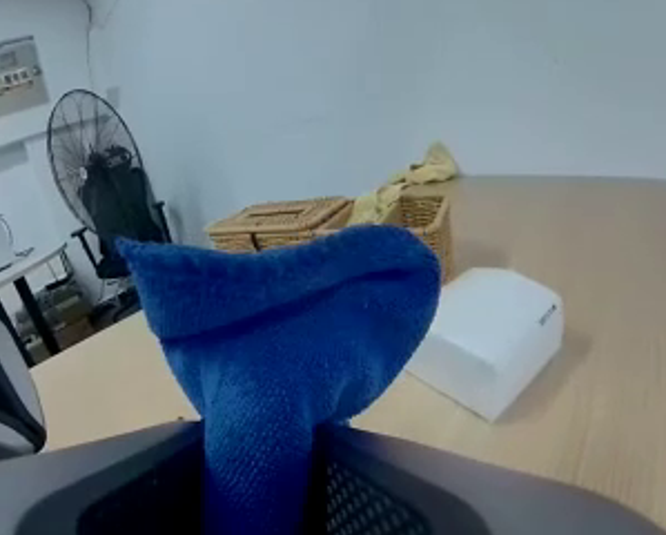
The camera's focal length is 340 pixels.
Tell me the distance from the viewpoint to the spot at pixel (x=468, y=339). Roughly is fine.
Answer: The depth is 220 millimeters.
The cloth at (x=279, y=368) or the spot at pixel (x=419, y=406): which one is nearer the camera?
Answer: Going with the cloth at (x=279, y=368).
At what distance from the camera does the spot at pixel (x=328, y=188) appear? Roughly is fine.
Answer: Roughly 1205 millimeters from the viewpoint.
So how far is the cloth at (x=279, y=368) from the spot at pixel (x=18, y=232)? Roughly is fine.
Answer: It comes to 2935 millimeters.
